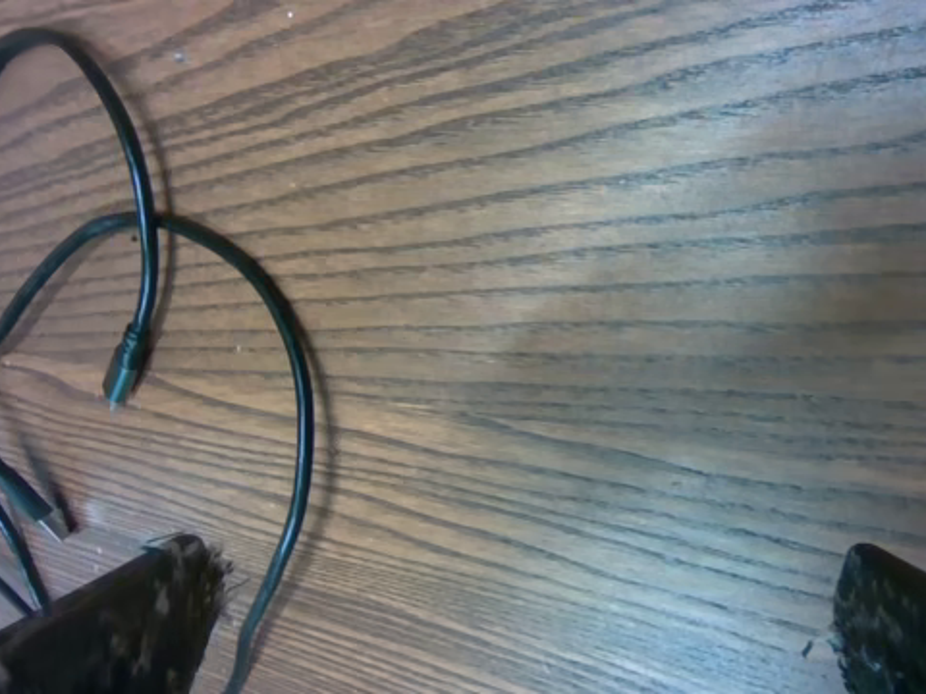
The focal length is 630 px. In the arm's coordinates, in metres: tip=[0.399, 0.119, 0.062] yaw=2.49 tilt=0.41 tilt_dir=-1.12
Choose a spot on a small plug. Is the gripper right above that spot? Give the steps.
Small plug: at (128, 363)
Going straight down, the gripper lands at: (637, 422)
Offset right in the picture ≈ -0.182 m
Offset up in the picture ≈ -0.004 m
Picture right, in the arm's axes = (cos(yaw), sin(yaw)) = (cos(2.49), sin(2.49)) = (-0.795, 0.606)
Picture up, in the arm's axes = (-sin(yaw), cos(yaw)) = (-0.606, -0.795)
Move = offset right × picture right + offset up × picture up = -0.182 × (-0.795, 0.606) + (-0.004) × (-0.606, -0.795) = (0.147, -0.107) m
New position = tip + move = (0.399, 0.119) + (0.147, -0.107) = (0.546, 0.012) m
Distance to move = √(0.147² + (-0.107)²) = 0.182 m
Lined up (within 0.02 m)? 0.182 ≥ 0.02, so no
